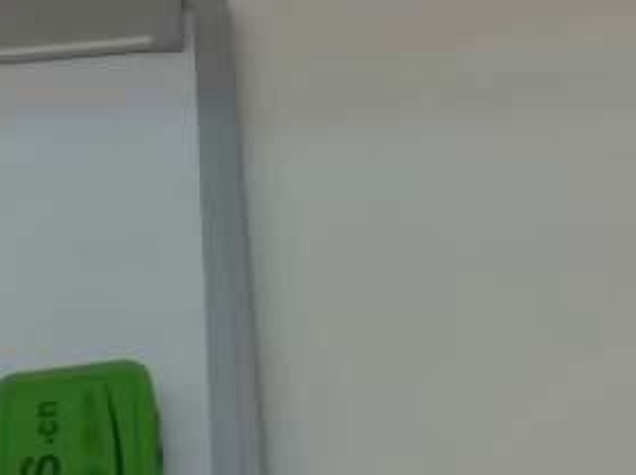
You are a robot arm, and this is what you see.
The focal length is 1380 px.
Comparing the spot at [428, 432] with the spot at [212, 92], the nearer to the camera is the spot at [428, 432].
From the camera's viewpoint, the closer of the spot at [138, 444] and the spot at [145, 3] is the spot at [138, 444].
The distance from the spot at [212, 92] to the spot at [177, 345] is 5.8 inches.
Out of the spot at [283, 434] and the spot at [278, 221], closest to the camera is the spot at [283, 434].
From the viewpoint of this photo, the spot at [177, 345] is 20.0 inches away.
